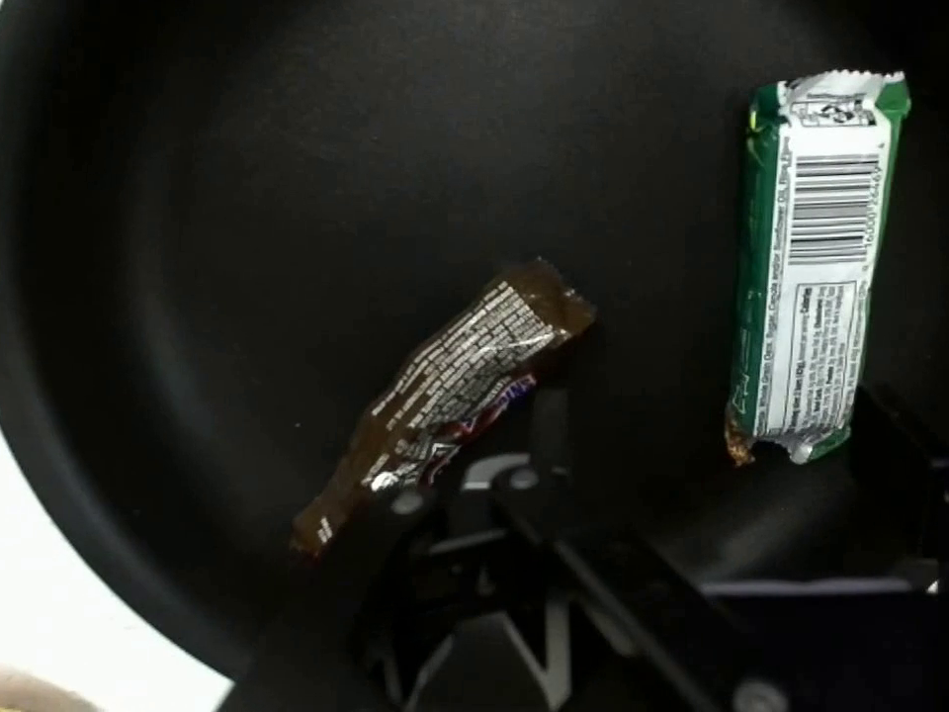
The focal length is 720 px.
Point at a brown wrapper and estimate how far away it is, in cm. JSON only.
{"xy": [446, 396], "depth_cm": 20.2}
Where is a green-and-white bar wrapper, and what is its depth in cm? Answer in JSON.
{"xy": [817, 267], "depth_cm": 21.1}
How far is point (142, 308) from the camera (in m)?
0.207
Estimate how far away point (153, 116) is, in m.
0.185
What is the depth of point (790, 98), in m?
0.194
